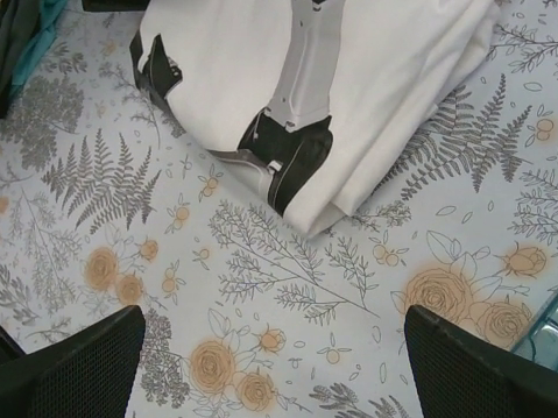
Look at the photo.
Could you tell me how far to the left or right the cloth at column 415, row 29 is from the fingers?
About 8.4 centimetres right.
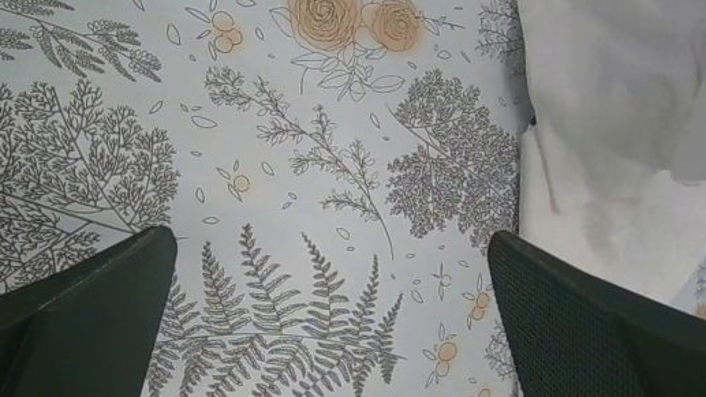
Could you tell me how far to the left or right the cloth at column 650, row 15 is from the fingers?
About 16.8 centimetres right.
